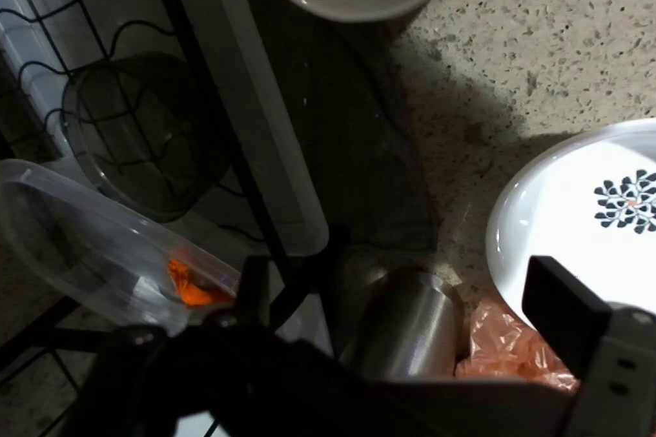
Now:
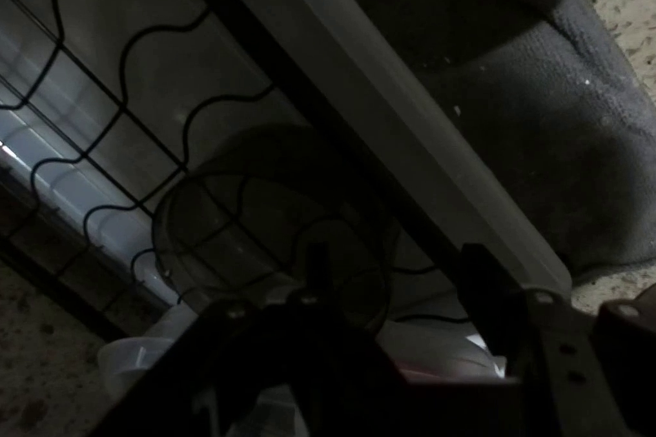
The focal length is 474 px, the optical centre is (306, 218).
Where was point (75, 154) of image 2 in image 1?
[32, 16]
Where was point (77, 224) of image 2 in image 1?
[15, 69]
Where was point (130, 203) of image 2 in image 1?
[61, 69]
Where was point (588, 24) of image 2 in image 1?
[389, 80]
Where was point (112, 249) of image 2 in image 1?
[36, 100]
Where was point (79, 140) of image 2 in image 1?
[40, 6]
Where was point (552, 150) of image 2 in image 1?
[351, 152]
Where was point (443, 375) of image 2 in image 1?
[229, 267]
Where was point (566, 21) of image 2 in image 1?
[376, 73]
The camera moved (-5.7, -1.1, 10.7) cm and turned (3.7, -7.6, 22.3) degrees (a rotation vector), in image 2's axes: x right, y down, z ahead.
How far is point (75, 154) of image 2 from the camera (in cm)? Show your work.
In image 1: (32, 16)
Lens distortion: small
Without the rotation = (32, 16) rotated by (-3.7, 7.6, -22.3) degrees = (69, 159)
Parallax in x = 69 − 75 = -6 px, too small to triangulate
Depth ≈ 25.7 cm
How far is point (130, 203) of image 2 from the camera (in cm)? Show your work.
In image 1: (61, 69)
Lens distortion: small
Without the rotation = (61, 69) rotated by (-3.7, 7.6, -22.3) degrees = (108, 194)
Parallax in x = 108 − 130 = -22 px
Pixels from centre = 108 − 306 = -198 px
Depth = (focal length × move right − pixels from centre × move ahead) ÷ parallax = (474 × (-5.7) − (-198) × 10.7) ÷ (-22) = (-2701.8 − (-2118.6)) ÷ (-22) = -583.2 ÷ (-22) = 26.5 cm
